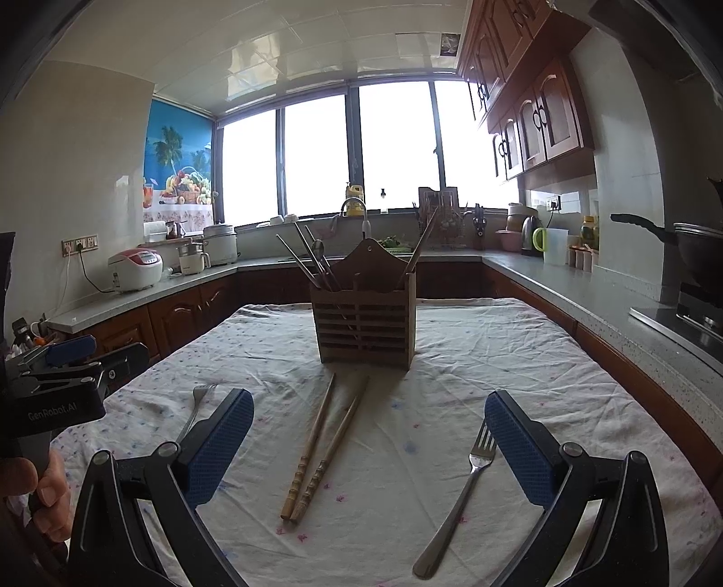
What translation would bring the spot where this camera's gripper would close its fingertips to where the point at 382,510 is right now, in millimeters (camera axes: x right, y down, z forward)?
(11, 119, 46)

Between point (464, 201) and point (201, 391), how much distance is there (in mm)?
2105

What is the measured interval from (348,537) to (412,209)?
82.50 inches

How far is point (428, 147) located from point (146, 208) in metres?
2.166

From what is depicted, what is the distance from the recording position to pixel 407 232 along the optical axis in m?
1.881

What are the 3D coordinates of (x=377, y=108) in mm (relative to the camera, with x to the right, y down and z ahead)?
(83, -1656, 1853)

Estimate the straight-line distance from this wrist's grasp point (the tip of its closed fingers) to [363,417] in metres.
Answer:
0.188

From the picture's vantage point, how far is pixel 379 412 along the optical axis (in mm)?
303

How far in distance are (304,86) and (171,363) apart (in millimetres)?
2504

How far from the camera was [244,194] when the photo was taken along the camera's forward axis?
2.222 m

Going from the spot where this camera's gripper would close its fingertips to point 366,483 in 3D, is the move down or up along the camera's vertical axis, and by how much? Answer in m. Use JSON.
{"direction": "down", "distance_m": 0.111}

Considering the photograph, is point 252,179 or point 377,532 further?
point 252,179

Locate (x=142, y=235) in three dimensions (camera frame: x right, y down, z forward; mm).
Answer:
(-1469, -489, 1325)

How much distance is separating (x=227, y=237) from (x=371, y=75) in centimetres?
178.2

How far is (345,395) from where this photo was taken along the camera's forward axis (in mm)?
340

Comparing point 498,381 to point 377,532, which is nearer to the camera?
point 377,532

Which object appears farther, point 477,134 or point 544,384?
point 477,134

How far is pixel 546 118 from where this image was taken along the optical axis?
79.2 cm

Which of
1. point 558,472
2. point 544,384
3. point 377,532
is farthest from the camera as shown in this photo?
point 544,384

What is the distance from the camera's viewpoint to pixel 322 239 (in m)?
1.994

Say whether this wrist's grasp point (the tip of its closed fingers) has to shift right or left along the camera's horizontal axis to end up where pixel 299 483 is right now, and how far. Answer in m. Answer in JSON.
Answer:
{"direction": "left", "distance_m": 0.059}

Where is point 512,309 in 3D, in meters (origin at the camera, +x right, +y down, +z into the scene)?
(0.345, 0.000, 0.602)

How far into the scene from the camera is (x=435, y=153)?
1.879 m

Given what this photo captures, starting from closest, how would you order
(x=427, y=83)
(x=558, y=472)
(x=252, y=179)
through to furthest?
(x=558, y=472) → (x=427, y=83) → (x=252, y=179)

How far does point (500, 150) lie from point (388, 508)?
6.433 ft

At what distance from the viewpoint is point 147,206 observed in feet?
4.626

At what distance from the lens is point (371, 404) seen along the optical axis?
0.319 meters
